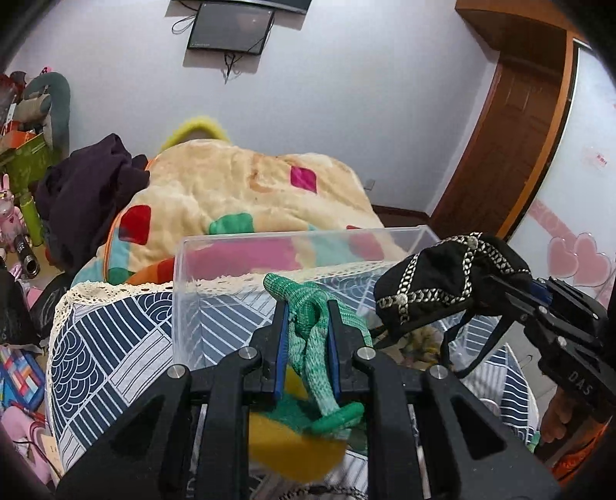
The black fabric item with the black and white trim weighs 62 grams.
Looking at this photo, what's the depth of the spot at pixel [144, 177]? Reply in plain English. The depth of the spot at pixel [144, 177] is 0.457 m.
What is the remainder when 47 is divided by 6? The remainder is 5.
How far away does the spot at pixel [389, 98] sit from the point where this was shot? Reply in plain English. Looking through the camera, the spot at pixel [389, 98] is about 1.337 m away.
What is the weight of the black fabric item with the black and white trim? The black fabric item weighs 62 grams.
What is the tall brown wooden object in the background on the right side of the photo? The tall brown wooden object is a door.
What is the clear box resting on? The clear box is resting on a patterned cloth with a lace edge.
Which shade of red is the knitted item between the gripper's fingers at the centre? It is green, not red.
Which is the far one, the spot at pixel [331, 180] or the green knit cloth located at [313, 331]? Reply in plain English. Of the pair the spot at pixel [331, 180] and the green knit cloth located at [313, 331], the one farther out is the spot at pixel [331, 180].
